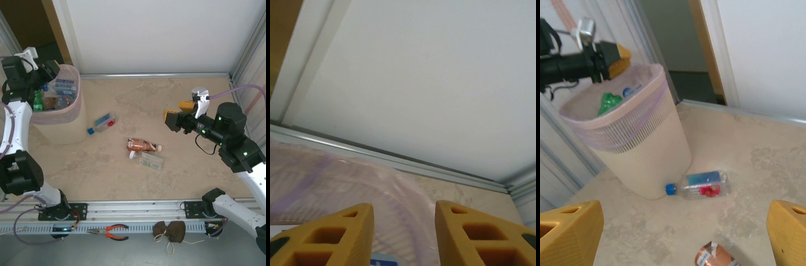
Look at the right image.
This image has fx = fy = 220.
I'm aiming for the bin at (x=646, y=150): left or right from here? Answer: Confirmed: left.
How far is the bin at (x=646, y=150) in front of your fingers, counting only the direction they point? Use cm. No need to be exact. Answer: Approximately 37cm.
